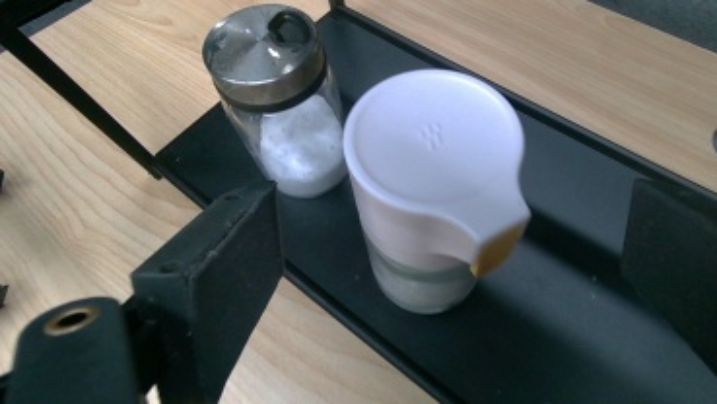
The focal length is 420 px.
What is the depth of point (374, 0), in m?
0.395
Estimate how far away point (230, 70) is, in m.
0.187
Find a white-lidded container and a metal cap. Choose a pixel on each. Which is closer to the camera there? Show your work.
White-lidded container: at (434, 133), depth ≈ 14.1 cm
Metal cap: at (265, 59), depth ≈ 19.0 cm
Depths: 14.1 < 19.0
Closer to the camera: white-lidded container
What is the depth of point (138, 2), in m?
0.399
